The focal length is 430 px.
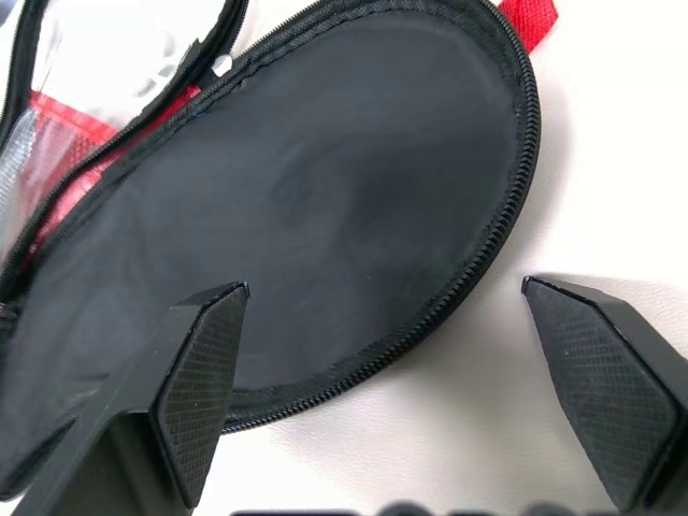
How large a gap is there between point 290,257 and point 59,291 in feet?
0.453

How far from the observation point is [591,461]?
0.078 metres

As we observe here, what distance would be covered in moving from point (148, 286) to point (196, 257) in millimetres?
28

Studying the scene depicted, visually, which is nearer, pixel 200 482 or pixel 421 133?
pixel 200 482

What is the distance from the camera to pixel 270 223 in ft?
0.469

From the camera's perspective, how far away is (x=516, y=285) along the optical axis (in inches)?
4.22

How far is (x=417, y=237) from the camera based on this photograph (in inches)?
4.62

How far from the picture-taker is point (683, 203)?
0.097 metres

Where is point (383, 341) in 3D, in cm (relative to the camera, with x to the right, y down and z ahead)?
(1.1, 2.1, 10.5)

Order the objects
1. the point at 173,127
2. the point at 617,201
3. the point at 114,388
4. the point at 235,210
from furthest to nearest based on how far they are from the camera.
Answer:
the point at 173,127, the point at 235,210, the point at 617,201, the point at 114,388

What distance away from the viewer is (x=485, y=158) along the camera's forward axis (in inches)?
4.54

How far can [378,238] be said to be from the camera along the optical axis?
122mm

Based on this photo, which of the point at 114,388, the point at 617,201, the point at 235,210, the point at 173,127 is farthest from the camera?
the point at 173,127

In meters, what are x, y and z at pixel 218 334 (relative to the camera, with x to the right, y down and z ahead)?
(-0.023, 0.015, 0.083)

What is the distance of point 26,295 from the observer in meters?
0.220

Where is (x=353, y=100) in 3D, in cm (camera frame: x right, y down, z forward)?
(0.5, -5.6, 15.1)

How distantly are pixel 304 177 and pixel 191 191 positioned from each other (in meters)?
0.061

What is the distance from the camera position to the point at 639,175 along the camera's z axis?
10.4cm

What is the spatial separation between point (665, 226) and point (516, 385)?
5.1 cm

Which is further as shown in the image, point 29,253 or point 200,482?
point 29,253

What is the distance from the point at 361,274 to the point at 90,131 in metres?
0.229

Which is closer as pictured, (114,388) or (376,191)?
(114,388)
